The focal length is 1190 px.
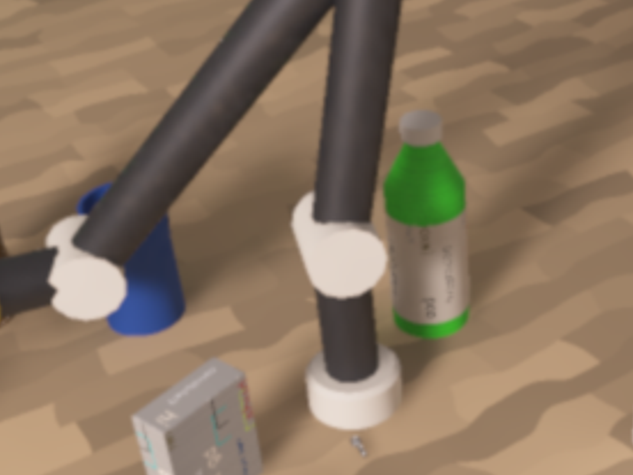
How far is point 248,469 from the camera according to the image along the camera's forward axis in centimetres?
81.7

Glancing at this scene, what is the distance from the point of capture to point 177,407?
759mm

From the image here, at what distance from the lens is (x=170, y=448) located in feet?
2.458

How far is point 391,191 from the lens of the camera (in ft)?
2.901

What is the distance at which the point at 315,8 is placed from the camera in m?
0.716

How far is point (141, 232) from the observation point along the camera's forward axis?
836 millimetres
